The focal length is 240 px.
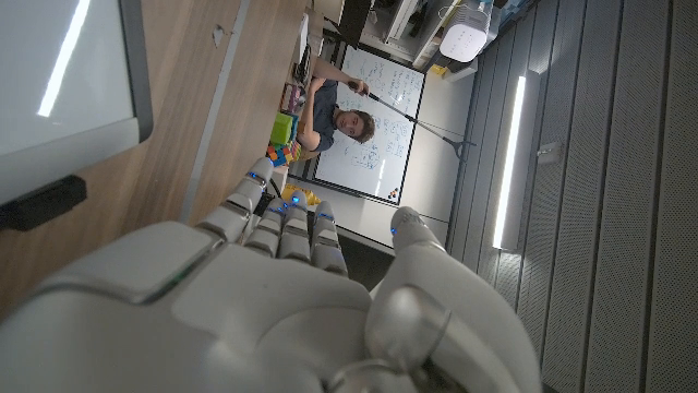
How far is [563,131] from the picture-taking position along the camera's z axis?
1.485m

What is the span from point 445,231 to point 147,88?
8.141ft

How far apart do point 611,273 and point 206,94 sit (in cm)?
164.9

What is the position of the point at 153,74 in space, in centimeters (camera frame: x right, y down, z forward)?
(-11.9, -7.4, 15.1)

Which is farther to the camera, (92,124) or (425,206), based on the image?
(425,206)

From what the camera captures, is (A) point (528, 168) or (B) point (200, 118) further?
(A) point (528, 168)

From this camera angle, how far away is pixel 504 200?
1643 millimetres

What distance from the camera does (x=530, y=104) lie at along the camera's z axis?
1694 millimetres

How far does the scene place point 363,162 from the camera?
204.4 centimetres

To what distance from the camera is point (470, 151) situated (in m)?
2.276

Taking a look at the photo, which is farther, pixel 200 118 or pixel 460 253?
pixel 460 253

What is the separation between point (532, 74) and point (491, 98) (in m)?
0.450

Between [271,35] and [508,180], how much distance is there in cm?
178.1

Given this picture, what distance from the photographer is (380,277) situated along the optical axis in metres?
0.862

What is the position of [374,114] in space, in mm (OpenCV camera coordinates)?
(262, -703, 2077)

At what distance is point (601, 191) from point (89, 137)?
1.791m

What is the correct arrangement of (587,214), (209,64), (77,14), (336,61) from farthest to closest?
(336,61) > (587,214) > (209,64) > (77,14)

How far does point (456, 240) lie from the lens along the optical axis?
2.175 metres

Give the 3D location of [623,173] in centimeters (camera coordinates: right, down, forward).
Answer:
(132.4, -12.9, 114.9)

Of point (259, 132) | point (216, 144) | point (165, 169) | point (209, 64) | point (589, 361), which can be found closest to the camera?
point (165, 169)

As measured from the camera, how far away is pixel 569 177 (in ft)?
4.527

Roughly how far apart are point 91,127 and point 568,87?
216.1 cm

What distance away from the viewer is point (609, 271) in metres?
1.110
